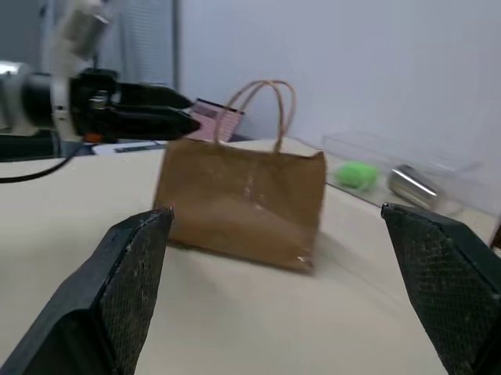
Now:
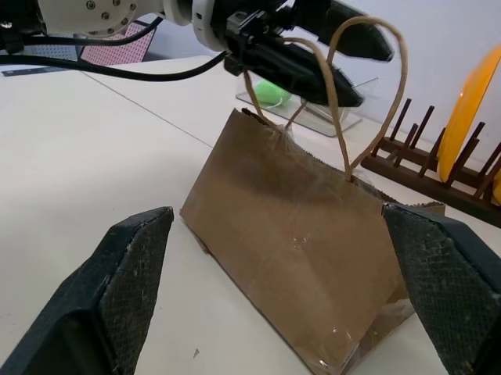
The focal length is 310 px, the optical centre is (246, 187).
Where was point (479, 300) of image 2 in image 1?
on the gripper
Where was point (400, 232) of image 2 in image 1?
on the gripper
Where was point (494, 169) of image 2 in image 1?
out of view
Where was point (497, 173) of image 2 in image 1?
out of view
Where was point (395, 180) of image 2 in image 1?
out of view
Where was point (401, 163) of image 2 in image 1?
out of view
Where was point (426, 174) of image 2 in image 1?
out of view
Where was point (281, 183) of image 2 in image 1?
moved
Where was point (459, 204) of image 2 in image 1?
out of view
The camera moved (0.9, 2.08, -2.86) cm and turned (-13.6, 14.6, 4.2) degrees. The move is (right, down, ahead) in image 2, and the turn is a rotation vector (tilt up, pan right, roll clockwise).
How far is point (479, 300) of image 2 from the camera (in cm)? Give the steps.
In image 1: it moves with the camera, so can't triangulate
Estimated depth ≈ 6.1 cm
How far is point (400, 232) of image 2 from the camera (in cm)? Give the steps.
In image 1: it moves with the camera, so can't triangulate
Estimated depth ≈ 9.2 cm
